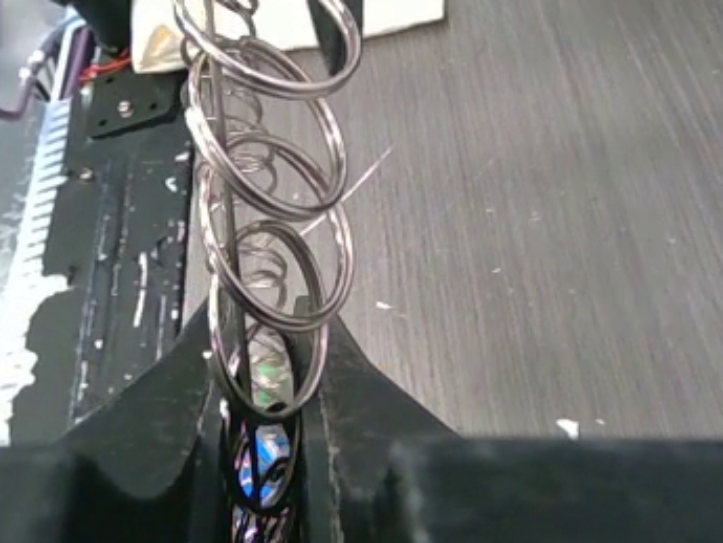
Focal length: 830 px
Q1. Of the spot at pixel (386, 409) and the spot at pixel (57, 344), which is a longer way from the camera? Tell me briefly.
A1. the spot at pixel (57, 344)

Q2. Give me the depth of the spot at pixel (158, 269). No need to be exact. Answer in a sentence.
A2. Its depth is about 48 centimeters.

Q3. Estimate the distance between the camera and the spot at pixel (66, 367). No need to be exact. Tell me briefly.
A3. Maybe 46 centimeters.

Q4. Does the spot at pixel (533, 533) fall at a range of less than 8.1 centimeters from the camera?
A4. Yes.

